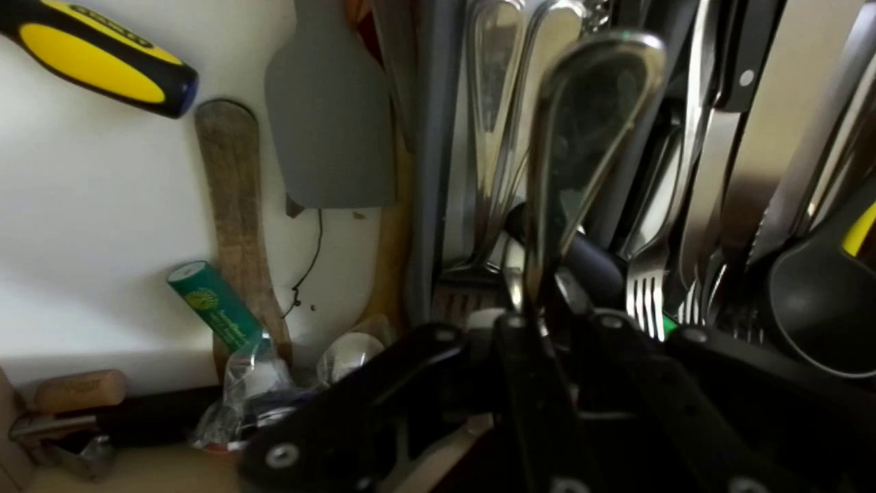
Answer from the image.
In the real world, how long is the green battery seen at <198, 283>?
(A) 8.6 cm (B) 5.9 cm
B
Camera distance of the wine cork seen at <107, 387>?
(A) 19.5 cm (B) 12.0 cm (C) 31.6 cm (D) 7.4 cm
C
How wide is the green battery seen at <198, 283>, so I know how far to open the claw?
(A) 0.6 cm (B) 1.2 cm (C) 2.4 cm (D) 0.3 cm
C
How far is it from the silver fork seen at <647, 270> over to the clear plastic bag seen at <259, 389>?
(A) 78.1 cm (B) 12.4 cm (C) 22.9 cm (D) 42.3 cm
C
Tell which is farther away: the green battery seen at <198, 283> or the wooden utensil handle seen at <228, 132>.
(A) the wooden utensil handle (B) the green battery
B
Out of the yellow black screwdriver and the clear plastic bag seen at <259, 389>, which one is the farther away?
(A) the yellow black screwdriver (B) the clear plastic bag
B
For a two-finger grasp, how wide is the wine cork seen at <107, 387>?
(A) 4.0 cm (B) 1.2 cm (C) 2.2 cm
C
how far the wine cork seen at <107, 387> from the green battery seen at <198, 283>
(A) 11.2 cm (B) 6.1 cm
A
